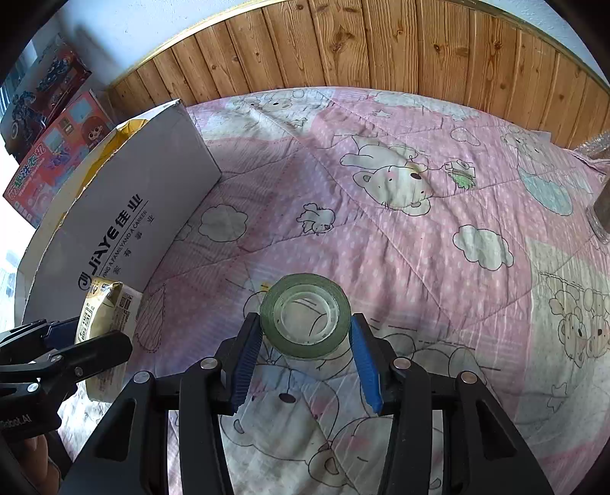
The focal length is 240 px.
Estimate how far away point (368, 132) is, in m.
0.269
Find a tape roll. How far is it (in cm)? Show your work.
Pixel: (295, 339)
Opposite edges: (260, 316), (350, 316)
Size in the image = 350 - 260 = 90 px
Actual size ≈ 4.7 cm
Distance from the camera = focal length × actual size / size in the image = 240 × 4.7 / 90 = 12.5 cm
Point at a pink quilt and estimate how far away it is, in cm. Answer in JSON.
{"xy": [445, 219], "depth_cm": 18.4}
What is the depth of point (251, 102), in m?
0.400
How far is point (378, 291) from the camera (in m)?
0.166
